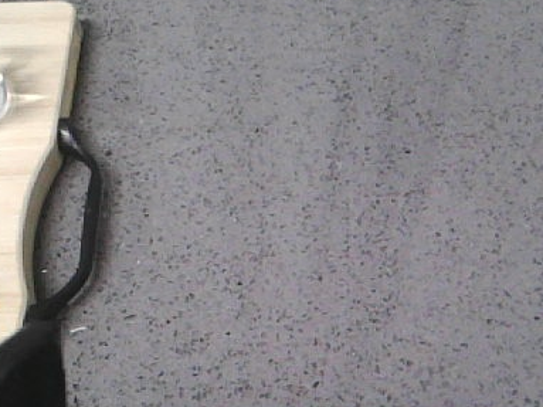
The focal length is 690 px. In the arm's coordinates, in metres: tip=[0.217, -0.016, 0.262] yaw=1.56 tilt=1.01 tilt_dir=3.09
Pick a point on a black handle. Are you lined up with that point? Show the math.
Black handle: pixel (46, 308)
Going straight down, the gripper lands: below the image
Error right in the image ≈ -0.102 m
Error up in the image ≈ 0.084 m
Image right, in the arm's axes = (cos(yaw), sin(yaw)) = (cos(1.56), sin(1.56)) = (0.011, 1.000)
Image up, in the arm's axes = (-sin(yaw), cos(yaw)) = (-1.000, 0.011)
Move = error right × image right + error up × image up = -0.102 × (0.011, 1.000) + 0.084 × (-1.000, 0.011) = (-0.085, -0.101) m
Goal = tip + move = (0.217, -0.016) + (-0.085, -0.101) = (0.132, -0.117) m
Length of the move = √((-0.085)² + (-0.101)²) = 0.132 m
Lined up (within 0.02 m)? 0.132 ≥ 0.02, so no
